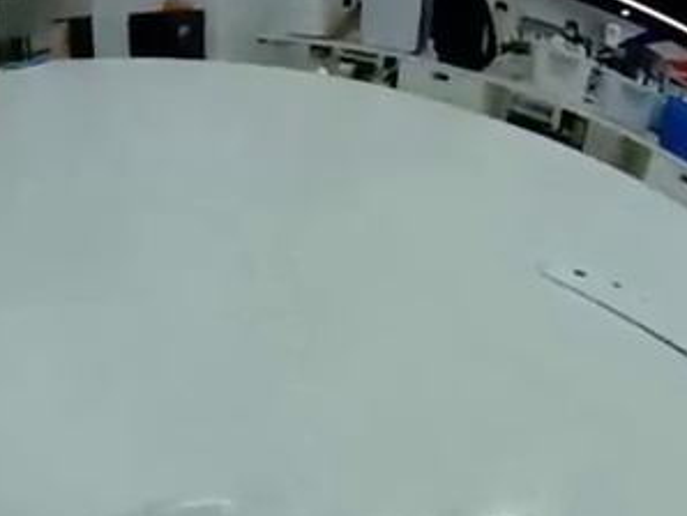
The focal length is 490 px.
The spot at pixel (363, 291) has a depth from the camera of 26.2 cm.
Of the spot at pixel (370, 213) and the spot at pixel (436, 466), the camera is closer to the spot at pixel (436, 466).
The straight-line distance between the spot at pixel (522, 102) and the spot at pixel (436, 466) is 370.2 cm.
